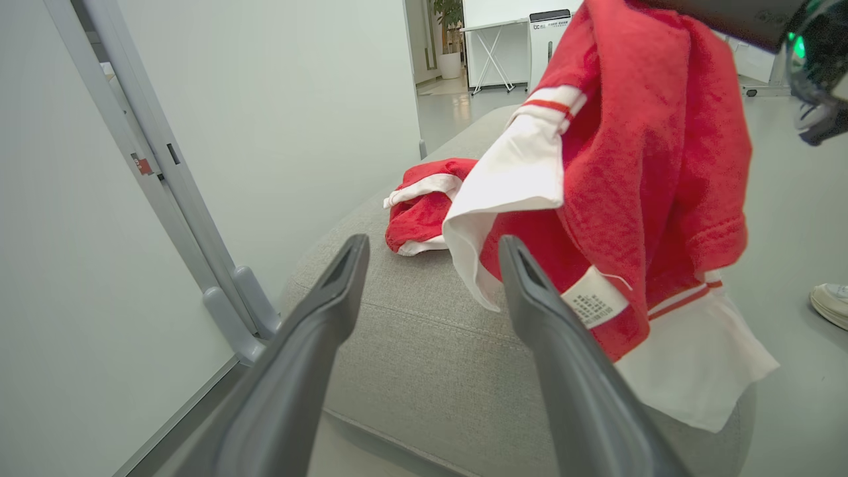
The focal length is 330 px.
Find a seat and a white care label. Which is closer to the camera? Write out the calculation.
Seat: pixel (411, 345), depth ≈ 34.1 cm
White care label: pixel (593, 301), depth ≈ 14.9 cm
Compare the depths: 14.9 < 34.1
Answer: white care label
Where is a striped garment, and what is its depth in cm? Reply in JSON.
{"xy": [650, 165], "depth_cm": 13.6}
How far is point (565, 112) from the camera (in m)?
0.148
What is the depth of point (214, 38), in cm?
57.2
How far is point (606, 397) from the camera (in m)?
0.056
